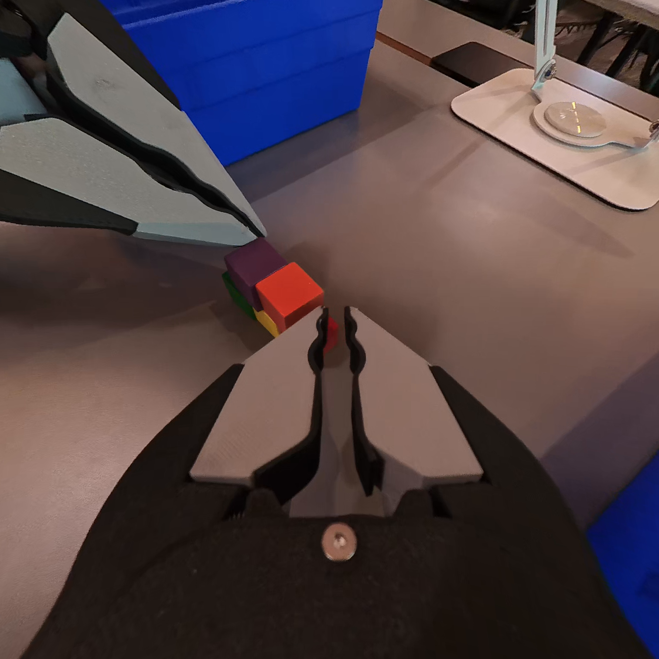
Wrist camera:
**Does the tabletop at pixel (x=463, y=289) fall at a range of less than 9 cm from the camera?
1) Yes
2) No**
2)

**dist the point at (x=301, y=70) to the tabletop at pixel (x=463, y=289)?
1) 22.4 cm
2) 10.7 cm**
1)

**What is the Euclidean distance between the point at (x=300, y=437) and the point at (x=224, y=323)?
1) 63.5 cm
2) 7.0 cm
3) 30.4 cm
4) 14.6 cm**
4)

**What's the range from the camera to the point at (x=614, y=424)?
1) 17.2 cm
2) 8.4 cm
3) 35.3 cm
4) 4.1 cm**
1)

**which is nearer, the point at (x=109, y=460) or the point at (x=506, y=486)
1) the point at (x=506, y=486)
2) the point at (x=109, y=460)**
1)

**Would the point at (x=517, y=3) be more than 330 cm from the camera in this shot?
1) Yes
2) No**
2)

